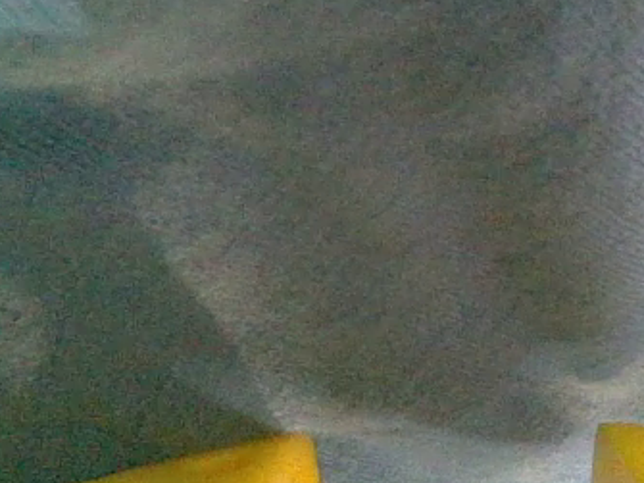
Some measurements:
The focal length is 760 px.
Fingertips: closer than 2 centimeters to the cloth @ column 396, row 93? Write 1 for yes and 0 for no. 0
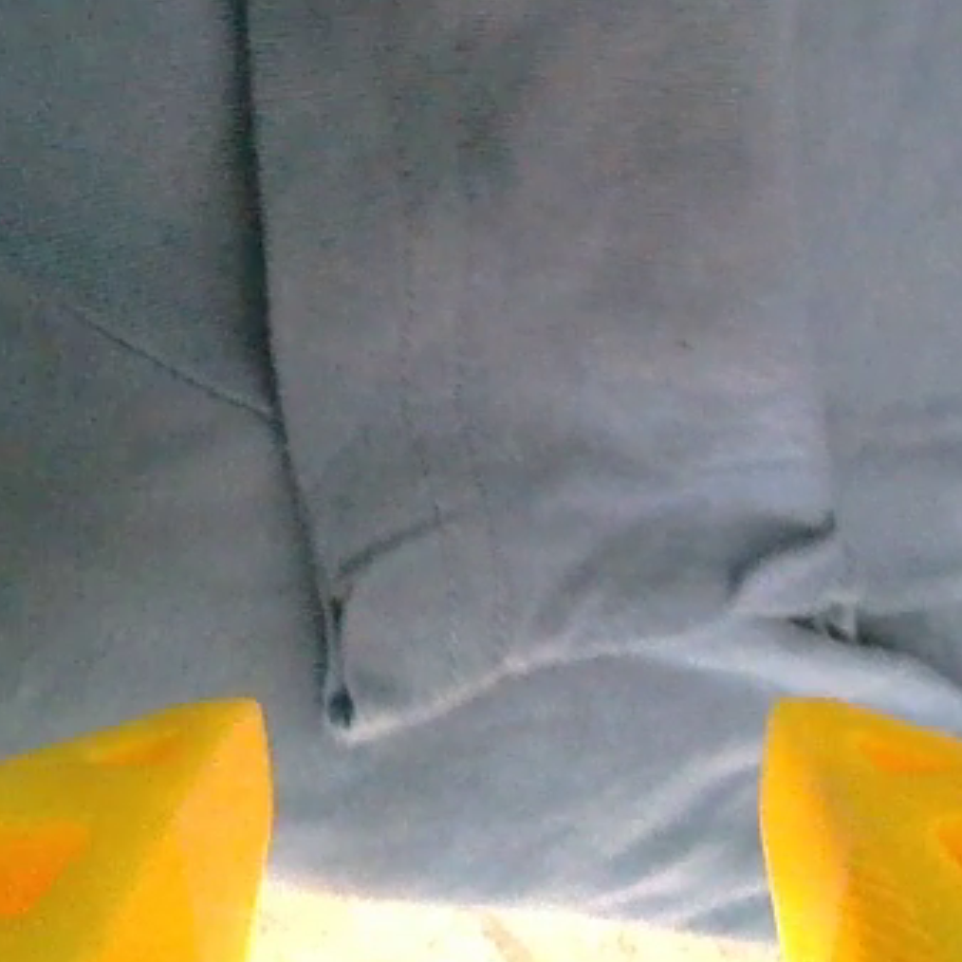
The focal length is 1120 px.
Fingertips: closer than 3 centimeters to the cloth @ column 519, row 223? Write 1 for yes and 0 for no. 0
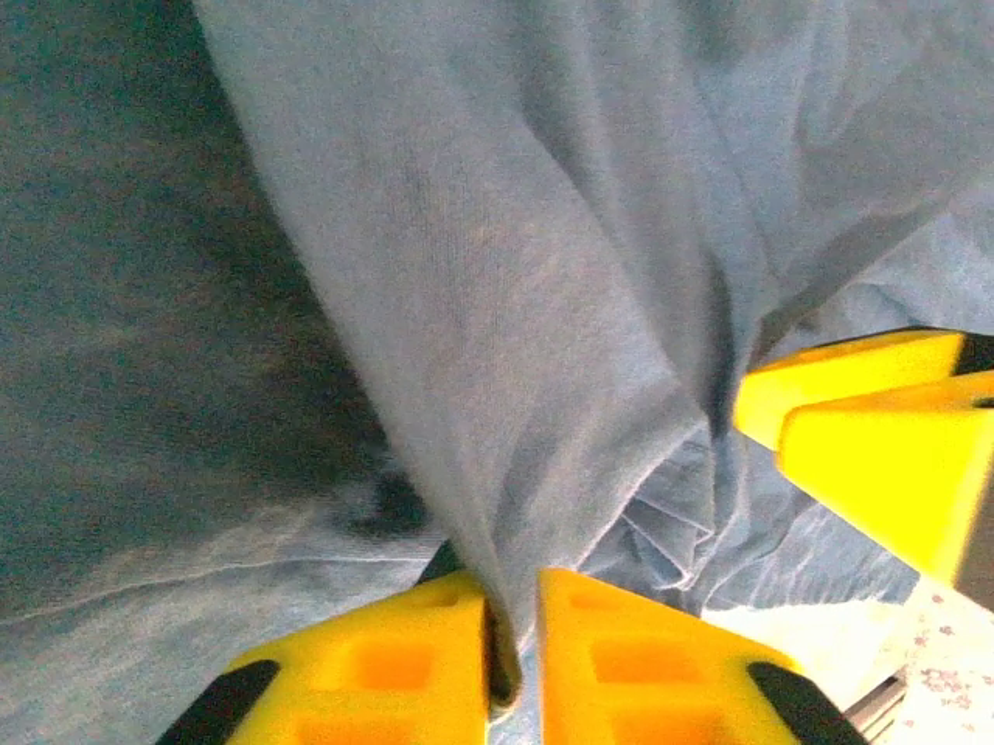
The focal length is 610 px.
Fingertips: closer than 10 centimeters to the cloth @ column 556, row 213? Write 1 for yes and 0 for no. 1
